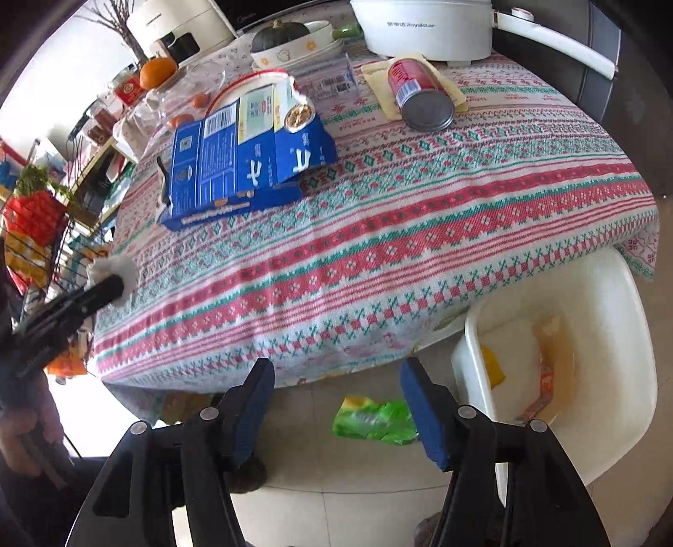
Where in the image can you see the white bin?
(631, 337)

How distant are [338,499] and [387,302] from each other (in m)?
0.45

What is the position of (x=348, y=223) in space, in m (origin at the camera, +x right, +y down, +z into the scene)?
(0.007, -0.054, 0.186)

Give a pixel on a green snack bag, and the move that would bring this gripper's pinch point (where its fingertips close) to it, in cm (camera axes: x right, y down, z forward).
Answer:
(374, 421), offset (6.1, 17.6, 27.3)

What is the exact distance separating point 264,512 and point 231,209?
0.60 metres

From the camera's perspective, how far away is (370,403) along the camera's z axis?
0.42 metres

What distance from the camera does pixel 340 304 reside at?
0.17 metres

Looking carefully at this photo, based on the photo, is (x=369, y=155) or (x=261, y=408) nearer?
(x=261, y=408)

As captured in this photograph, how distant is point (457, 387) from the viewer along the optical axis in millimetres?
376

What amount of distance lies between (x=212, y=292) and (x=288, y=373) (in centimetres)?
9.7

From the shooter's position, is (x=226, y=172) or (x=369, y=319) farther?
(x=226, y=172)

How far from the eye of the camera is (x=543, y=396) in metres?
0.31

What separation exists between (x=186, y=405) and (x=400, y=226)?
401 millimetres

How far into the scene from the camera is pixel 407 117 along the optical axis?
185 mm

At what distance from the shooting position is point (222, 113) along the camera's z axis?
8.12 inches

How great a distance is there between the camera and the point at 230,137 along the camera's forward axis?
204mm

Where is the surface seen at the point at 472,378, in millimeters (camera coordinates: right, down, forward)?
(111, 68, 186)

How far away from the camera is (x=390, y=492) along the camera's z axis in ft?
1.21

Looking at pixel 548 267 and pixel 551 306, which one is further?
pixel 551 306
